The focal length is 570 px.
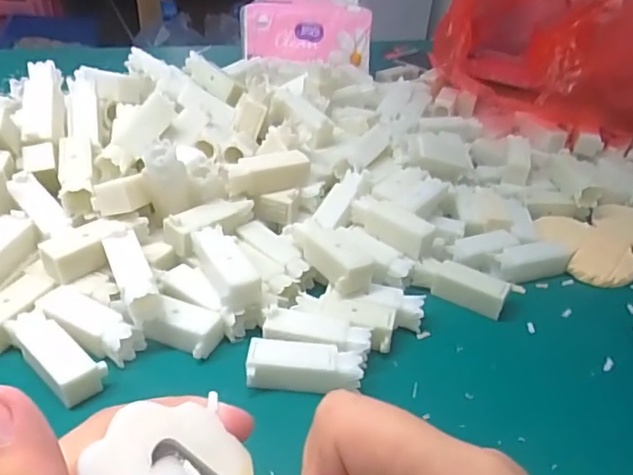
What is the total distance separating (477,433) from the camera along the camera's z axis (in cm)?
28.8

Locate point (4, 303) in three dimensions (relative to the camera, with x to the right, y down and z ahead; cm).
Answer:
(-17.2, 3.7, 32.3)

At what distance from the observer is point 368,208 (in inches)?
15.72

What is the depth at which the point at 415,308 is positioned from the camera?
34.2 cm

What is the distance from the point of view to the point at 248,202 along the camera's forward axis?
0.395 m

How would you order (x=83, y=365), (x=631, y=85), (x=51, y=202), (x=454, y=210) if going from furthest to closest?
(x=631, y=85) > (x=454, y=210) > (x=51, y=202) > (x=83, y=365)

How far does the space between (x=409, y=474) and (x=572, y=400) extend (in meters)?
0.213

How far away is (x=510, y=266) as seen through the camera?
0.389 metres

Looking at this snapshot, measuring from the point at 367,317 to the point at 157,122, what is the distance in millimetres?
198

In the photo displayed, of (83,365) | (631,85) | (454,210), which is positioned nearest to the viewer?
(83,365)

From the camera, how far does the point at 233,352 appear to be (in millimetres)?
326

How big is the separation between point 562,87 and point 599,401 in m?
0.312

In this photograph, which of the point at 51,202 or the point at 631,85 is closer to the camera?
the point at 51,202

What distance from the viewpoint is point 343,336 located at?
31.8 centimetres

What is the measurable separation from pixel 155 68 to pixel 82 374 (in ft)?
0.899

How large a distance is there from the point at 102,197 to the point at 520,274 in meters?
0.277

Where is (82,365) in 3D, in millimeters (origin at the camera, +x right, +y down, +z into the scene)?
(-116, 64, 287)

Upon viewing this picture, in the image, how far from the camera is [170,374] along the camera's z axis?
313mm

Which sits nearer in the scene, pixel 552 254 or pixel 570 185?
pixel 552 254

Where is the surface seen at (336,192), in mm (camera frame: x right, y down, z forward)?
(15, -32, 420)

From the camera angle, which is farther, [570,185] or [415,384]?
[570,185]

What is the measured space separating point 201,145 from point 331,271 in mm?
140

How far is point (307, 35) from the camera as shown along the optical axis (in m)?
0.662
